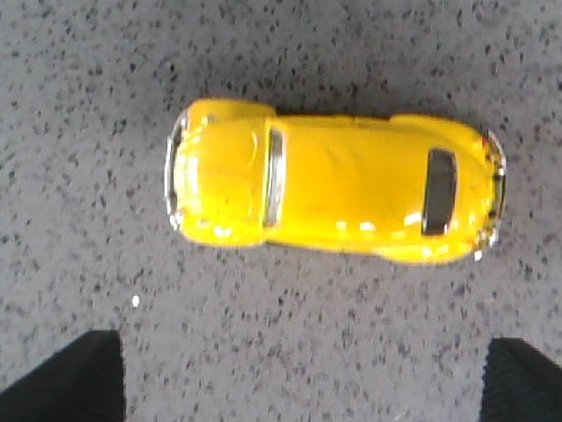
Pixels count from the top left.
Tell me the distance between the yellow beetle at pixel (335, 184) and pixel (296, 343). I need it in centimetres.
6.9 centimetres.

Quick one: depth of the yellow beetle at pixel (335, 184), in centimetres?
18.1 centimetres.

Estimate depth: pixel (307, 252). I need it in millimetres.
218 millimetres.

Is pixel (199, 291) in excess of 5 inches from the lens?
Yes.

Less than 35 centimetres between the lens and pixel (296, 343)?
Yes.

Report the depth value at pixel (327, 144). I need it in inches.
7.1 inches.

